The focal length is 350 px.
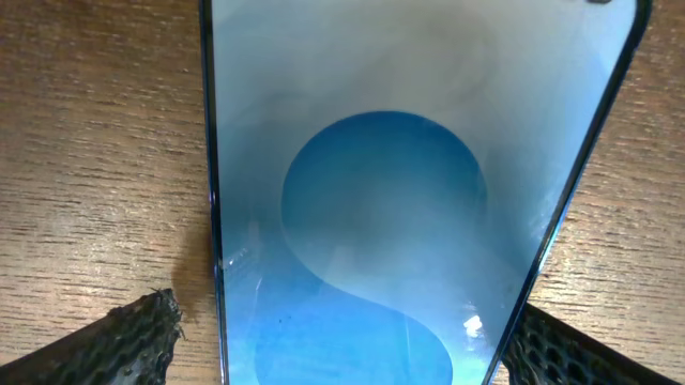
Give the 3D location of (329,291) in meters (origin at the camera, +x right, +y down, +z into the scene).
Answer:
(-0.003, 0.024, 0.085)

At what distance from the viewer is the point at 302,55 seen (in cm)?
6.6

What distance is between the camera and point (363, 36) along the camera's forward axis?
0.064 metres

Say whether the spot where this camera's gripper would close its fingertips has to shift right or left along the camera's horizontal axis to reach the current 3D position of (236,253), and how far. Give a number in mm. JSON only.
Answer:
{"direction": "left", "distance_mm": 25}

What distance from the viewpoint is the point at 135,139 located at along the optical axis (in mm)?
82

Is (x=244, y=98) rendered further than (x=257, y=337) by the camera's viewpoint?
No

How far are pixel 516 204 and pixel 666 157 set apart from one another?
0.037 m

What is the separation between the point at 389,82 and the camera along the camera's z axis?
0.218 feet

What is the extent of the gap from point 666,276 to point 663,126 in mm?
42

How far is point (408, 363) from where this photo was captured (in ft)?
0.306

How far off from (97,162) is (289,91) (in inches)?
2.13

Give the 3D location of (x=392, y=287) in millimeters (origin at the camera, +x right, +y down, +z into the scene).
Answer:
(12, 23, 84)

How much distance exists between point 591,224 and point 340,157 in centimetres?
6.4

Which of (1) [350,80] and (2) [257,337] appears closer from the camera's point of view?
(1) [350,80]

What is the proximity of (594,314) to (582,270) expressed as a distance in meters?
0.017

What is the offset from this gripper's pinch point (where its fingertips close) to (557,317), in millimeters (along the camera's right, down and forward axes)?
(61, 1, 1)

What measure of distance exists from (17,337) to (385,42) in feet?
0.470

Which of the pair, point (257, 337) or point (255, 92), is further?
point (257, 337)

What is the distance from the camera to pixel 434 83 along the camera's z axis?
66mm

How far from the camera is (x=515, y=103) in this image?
0.067 meters

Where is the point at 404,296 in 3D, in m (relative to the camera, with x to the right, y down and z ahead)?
(0.015, 0.025, 0.085)

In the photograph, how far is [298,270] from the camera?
84 millimetres

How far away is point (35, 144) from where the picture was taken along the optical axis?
0.084 metres

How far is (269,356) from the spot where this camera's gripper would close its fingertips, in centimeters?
2.3
